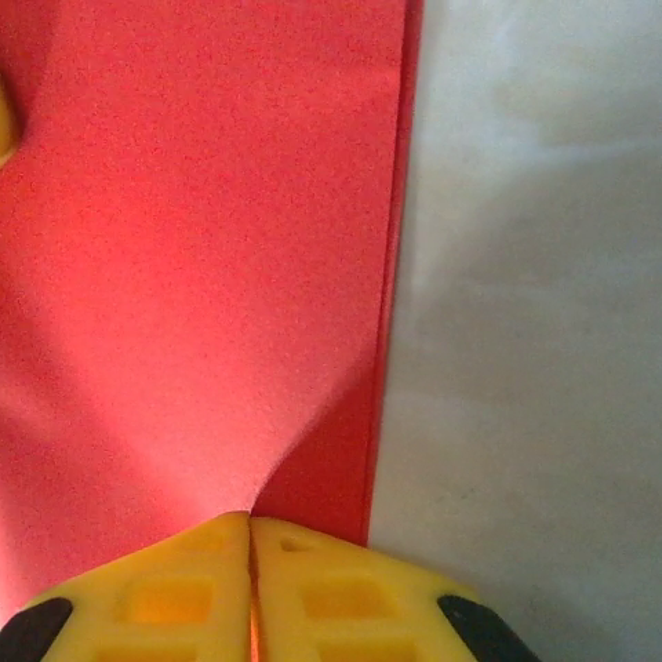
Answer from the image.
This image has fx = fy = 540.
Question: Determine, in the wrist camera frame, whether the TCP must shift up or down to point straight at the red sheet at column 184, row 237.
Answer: Up

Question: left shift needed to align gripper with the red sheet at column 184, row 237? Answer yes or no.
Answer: Yes

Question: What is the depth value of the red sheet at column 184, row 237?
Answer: 0.082 meters

